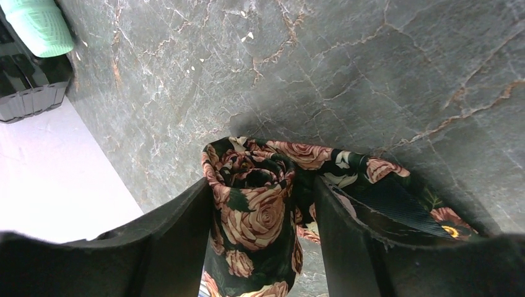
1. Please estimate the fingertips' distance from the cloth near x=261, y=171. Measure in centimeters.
approx. 1 cm
